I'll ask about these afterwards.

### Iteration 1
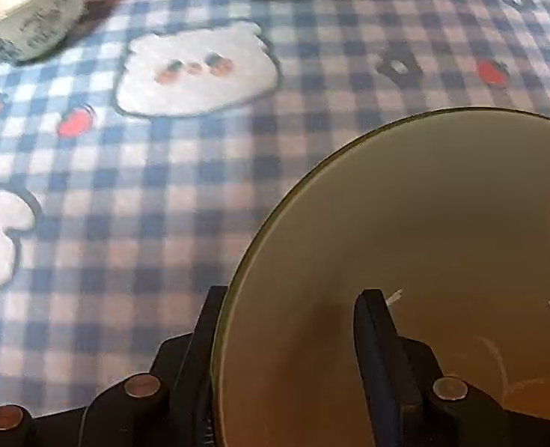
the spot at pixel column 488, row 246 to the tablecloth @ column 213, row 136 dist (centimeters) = 16.5

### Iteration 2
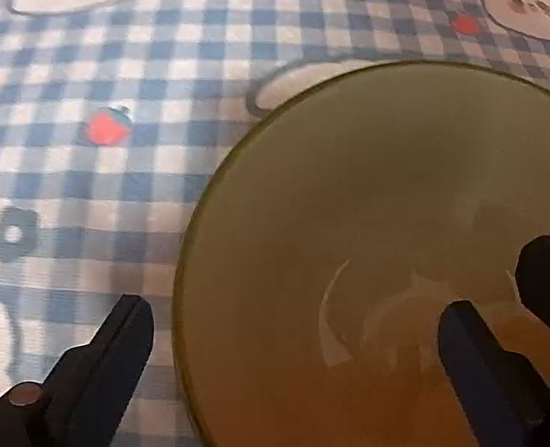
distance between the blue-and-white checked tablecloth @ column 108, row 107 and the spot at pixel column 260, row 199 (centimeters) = 15.1
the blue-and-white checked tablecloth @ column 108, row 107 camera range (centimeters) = 22.3
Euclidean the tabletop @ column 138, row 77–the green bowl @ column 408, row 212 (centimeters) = 16.9

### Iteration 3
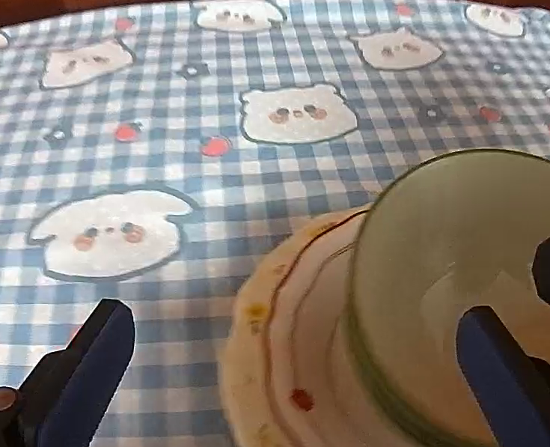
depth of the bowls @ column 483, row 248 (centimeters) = 18.1
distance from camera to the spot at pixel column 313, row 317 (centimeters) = 22.8
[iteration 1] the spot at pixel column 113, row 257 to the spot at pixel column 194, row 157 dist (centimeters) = 6.8
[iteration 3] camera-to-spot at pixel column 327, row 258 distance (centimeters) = 24.5
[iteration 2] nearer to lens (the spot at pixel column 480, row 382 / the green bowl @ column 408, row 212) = spot at pixel column 480, row 382
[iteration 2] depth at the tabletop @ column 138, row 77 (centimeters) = 23.2
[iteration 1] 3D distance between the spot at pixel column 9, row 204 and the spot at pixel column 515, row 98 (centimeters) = 31.2
